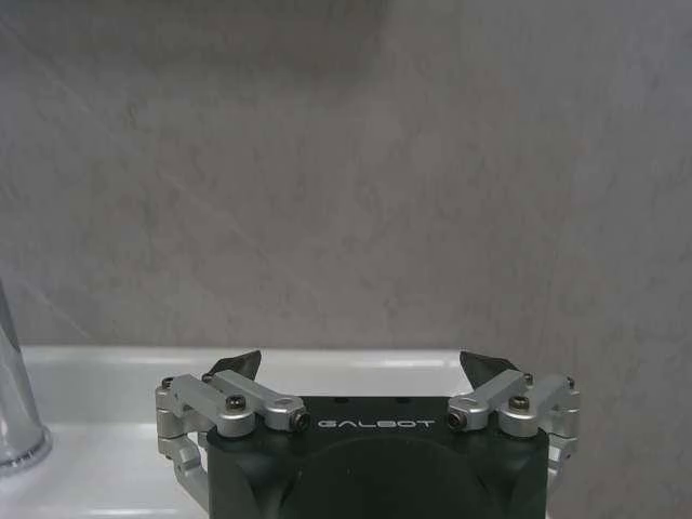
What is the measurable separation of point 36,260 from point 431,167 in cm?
36.2

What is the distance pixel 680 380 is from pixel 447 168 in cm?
36.8

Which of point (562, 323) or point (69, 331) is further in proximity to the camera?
point (562, 323)

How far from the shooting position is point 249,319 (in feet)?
1.327

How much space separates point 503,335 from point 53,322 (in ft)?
1.436

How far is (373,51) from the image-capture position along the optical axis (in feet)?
1.126

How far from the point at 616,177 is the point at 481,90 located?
15.8cm

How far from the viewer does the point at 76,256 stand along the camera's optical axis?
37.4 cm

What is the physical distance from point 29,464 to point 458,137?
0.453 metres

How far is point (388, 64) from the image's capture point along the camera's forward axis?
347mm

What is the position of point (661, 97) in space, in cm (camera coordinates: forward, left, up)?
(37.2, -28.9, 14.7)

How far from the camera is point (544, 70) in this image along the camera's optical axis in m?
0.358

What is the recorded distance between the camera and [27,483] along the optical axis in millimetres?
331

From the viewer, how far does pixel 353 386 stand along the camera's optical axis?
39.8cm

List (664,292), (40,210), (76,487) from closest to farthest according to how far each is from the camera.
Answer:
(76,487) < (40,210) < (664,292)

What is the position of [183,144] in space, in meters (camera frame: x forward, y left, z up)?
(0.353, 0.130, 0.099)

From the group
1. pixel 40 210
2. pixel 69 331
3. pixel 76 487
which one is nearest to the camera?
pixel 76 487

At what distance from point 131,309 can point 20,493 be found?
0.524ft

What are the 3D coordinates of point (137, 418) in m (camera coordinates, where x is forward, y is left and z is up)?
(0.395, 0.189, -0.149)

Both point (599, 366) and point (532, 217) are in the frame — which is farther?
point (599, 366)

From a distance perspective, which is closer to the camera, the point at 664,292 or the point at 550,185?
the point at 550,185

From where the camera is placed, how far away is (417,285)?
0.408m

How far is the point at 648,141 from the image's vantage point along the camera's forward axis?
0.382 m
